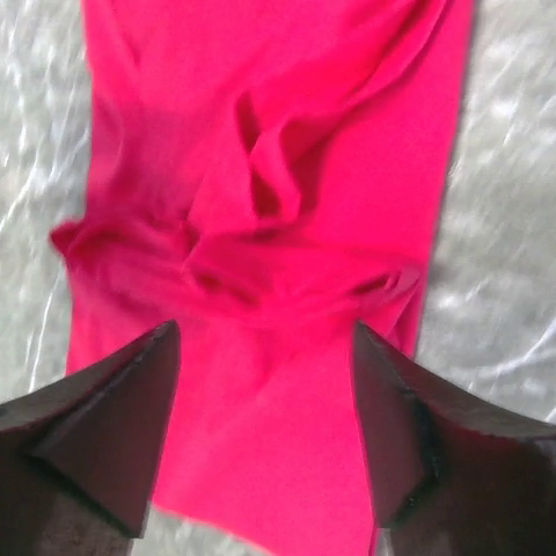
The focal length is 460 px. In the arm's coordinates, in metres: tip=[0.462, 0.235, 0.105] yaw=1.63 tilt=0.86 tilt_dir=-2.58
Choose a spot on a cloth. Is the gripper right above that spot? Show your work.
Cloth: pixel (273, 136)
Where the gripper would land: (350, 292)
Error right in the image ~ -0.027 m
Error up in the image ~ 0.071 m
Image right, in the arm's axes = (cos(yaw), sin(yaw)) = (cos(1.63), sin(1.63)) = (-0.059, 0.998)
Image up, in the arm's axes = (-sin(yaw), cos(yaw)) = (-0.998, -0.059)
Move = error right * image right + error up * image up = -0.027 * (-0.059, 0.998) + 0.071 * (-0.998, -0.059) = (-0.069, -0.031) m
Target = tip + move = (0.462, 0.235) + (-0.069, -0.031) = (0.393, 0.204) m
Length of the move = sqrt((-0.069)**2 + (-0.031)**2) = 0.076 m
Lined up (within 0.02 m)? 0.076 >= 0.02, so no
